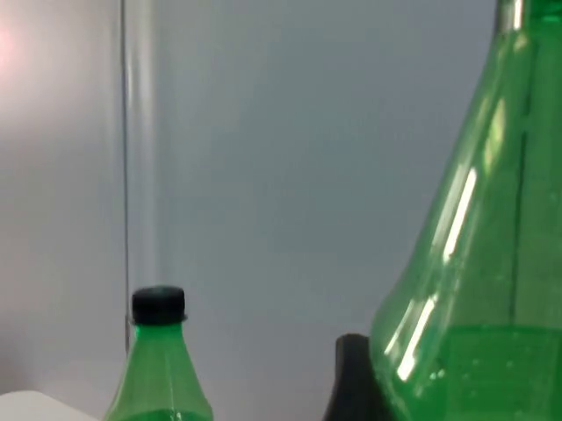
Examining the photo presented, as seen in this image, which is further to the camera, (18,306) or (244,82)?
(18,306)

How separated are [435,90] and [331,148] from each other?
9.1 cm

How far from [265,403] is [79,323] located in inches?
11.10

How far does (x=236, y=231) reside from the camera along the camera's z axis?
0.496 meters

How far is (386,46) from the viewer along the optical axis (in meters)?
0.393

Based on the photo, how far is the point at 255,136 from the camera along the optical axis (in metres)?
0.473

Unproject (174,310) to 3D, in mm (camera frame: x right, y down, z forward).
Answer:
(-58, 47, 295)

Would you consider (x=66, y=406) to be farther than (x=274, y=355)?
Yes

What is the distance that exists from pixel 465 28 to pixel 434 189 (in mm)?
108

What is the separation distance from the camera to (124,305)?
0.600 m

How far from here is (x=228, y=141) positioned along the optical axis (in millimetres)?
492

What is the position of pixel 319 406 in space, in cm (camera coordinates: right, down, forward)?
(3.3, 15.4, 45.8)

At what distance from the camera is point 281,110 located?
0.454 m

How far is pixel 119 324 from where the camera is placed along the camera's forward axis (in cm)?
60.7

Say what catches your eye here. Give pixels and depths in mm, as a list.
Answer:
- black cap (159,306): 294 mm

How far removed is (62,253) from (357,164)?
41.3cm

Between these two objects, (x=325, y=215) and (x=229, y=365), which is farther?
(x=229, y=365)

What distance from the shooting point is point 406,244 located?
0.398 m
